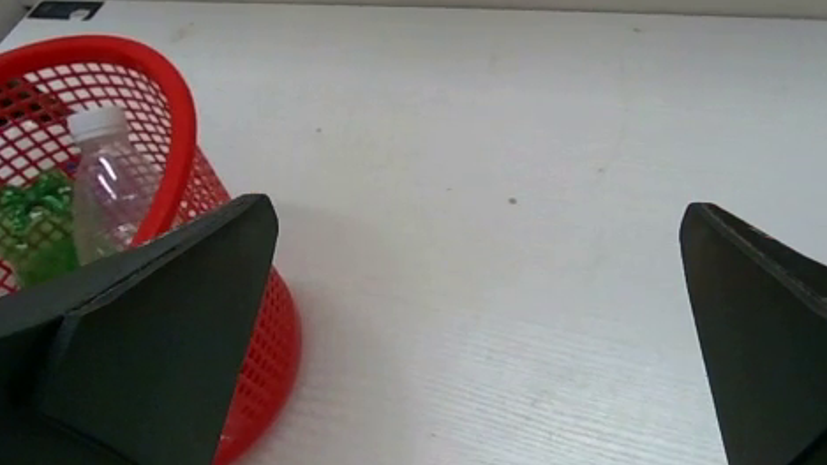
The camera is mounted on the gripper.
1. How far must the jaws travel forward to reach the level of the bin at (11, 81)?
0.213 m ahead.
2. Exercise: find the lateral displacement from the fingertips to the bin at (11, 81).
Close to 0.300 m to the left.
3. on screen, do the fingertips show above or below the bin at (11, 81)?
The fingertips appear below the bin at (11, 81) in the picture.
